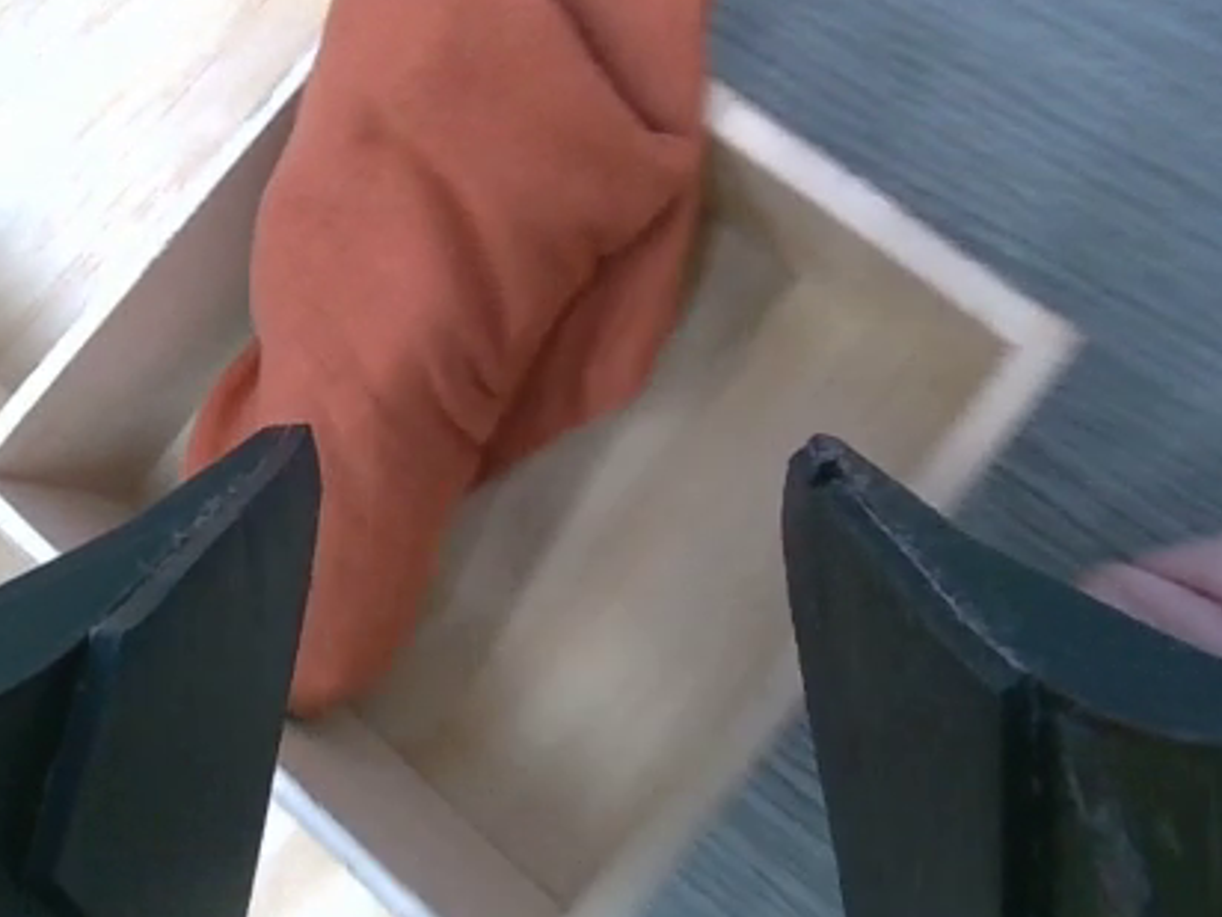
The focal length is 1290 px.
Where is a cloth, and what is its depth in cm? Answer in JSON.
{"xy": [481, 209], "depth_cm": 17.5}
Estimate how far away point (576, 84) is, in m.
0.17
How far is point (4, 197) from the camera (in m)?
0.25
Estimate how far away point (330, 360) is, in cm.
17.7
